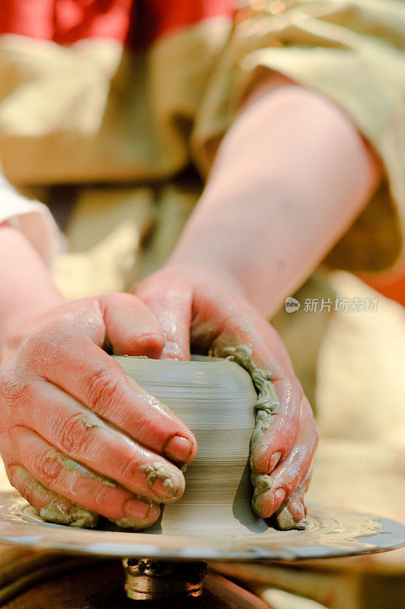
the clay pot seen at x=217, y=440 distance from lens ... 64.9 centimeters
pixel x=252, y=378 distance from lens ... 68.3 centimeters
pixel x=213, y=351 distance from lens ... 73.4 centimeters
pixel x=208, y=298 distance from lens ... 74.4 centimeters
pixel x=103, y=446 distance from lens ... 60.4 centimeters
